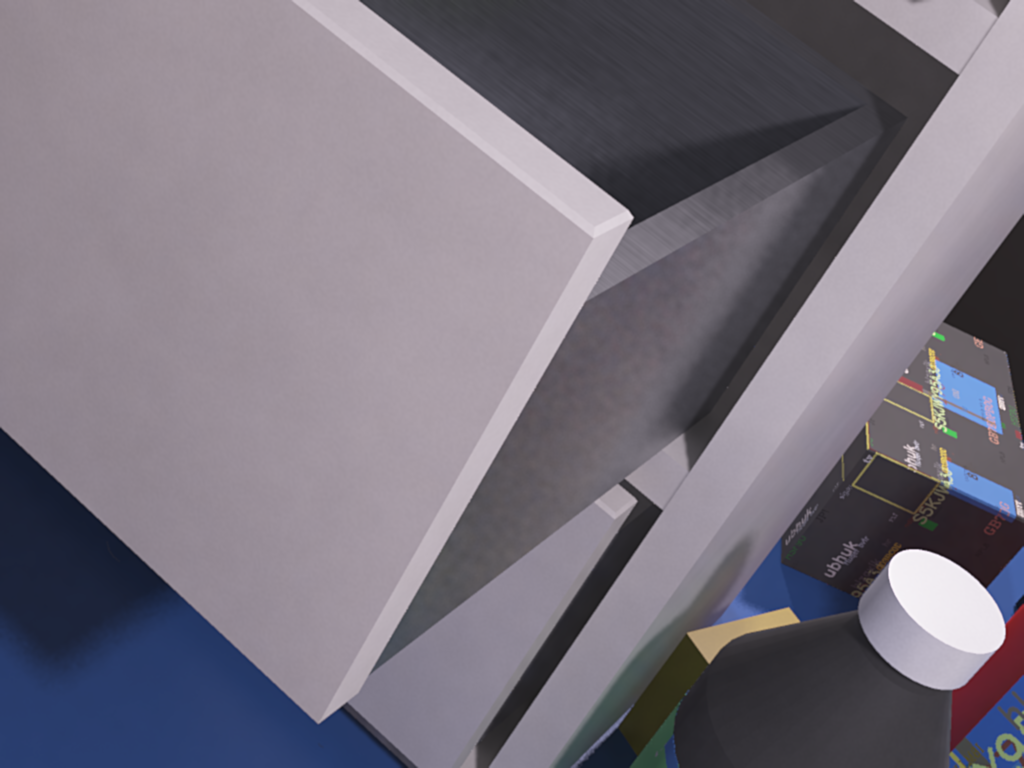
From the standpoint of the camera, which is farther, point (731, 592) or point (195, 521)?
point (731, 592)

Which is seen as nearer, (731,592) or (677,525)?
(677,525)

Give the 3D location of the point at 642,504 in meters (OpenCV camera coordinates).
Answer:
(0.036, 0.033, 0.457)

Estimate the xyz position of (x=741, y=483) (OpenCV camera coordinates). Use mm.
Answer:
(56, 24, 403)

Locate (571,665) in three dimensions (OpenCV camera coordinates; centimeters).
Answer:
(1.6, 7.6, 45.1)

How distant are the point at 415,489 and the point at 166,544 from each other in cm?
6.2

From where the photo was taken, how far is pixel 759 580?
2.100ft

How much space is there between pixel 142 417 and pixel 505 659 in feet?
0.577

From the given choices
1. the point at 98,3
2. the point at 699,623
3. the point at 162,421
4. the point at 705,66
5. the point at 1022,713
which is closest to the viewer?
the point at 98,3

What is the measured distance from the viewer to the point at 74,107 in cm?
28.2

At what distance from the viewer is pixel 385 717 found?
480 mm

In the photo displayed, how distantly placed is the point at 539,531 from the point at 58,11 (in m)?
0.148

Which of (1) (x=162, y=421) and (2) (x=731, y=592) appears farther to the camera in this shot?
(2) (x=731, y=592)

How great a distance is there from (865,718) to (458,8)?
202mm

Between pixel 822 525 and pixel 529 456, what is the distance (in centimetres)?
35.9

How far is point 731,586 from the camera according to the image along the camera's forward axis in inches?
22.02

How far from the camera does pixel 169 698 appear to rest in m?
0.481

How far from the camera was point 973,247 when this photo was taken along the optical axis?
1.482ft

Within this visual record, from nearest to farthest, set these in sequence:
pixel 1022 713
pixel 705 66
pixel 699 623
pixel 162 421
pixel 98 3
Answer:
pixel 98 3 → pixel 162 421 → pixel 705 66 → pixel 1022 713 → pixel 699 623

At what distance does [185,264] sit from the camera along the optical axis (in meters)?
0.280

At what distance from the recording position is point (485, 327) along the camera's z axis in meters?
0.251

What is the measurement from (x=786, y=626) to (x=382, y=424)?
0.172 meters

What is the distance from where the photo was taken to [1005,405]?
2.253ft
